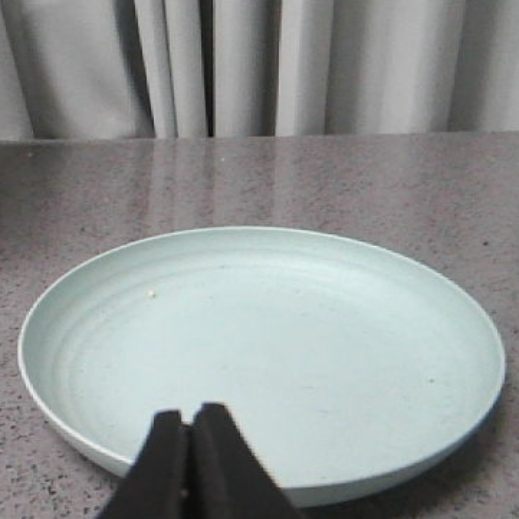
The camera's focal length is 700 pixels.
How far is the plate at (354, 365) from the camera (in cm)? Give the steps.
True size ≈ 19.1 cm
Edges: (27, 320), (493, 401)
Size in the image = √((493 − 27)² + (401 − 320)²) = 473 px
Depth = focal length × true size ÷ size in the image = 700 × 19.1 ÷ 473 = 28.3 cm
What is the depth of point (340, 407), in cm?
28.8
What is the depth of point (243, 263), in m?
0.390
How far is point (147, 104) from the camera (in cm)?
67.5
